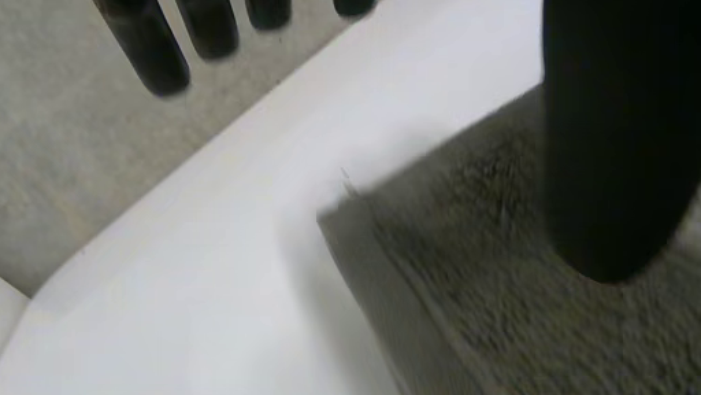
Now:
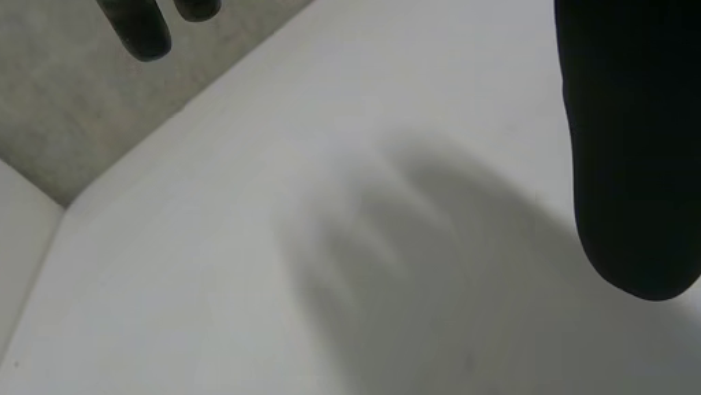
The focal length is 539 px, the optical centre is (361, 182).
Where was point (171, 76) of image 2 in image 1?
[158, 135]
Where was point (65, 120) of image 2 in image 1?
[30, 190]
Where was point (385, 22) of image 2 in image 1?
[428, 75]
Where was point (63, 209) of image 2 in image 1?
[28, 298]
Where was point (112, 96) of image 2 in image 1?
[88, 161]
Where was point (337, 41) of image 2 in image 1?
[361, 99]
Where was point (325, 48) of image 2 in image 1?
[345, 108]
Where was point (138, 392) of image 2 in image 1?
out of view
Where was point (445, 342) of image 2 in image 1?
out of view
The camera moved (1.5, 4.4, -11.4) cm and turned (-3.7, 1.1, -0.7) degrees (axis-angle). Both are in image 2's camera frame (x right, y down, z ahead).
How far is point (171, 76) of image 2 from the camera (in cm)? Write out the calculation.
In image 1: (158, 135)
Lens distortion: small
Corrected for the turn = (158, 135) rotated by (3.7, -1.1, 0.7) degrees = (145, 97)
Parallax in x = 145 - 171 = -26 px
Pixels from centre = 145 - 361 = -216 px
Depth = (focal length * move right - pixels from centre * move ahead) / parallax = (539 * 1.5 - (-216) * (-11.4)) / (-26) = (808.5 - 2462.4) / (-26) = -1653.9 / (-26) = 63.6 cm
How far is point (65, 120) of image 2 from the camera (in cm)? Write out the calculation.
In image 1: (30, 190)
Lens distortion: small
Corrected for the turn = (30, 190) rotated by (3.7, -1.1, 0.7) degrees = (15, 151)
Parallax in x = 15 - 65 = -50 px
Pixels from centre = 15 - 361 = -346 px
Depth = (focal length * move right - pixels from centre * move ahead) / parallax = (539 * 1.5 - (-346) * (-11.4)) / (-50) = (808.5 - 3944.4) / (-50) = -3135.9 / (-50) = 62.7 cm
